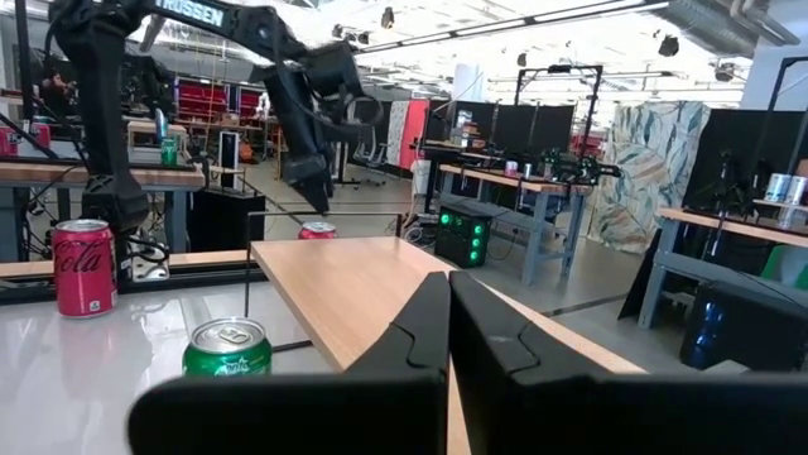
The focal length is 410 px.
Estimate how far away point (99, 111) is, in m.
0.575
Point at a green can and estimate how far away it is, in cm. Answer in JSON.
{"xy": [229, 351], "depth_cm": 30.0}
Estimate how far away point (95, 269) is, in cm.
54.7
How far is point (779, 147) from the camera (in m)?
2.961
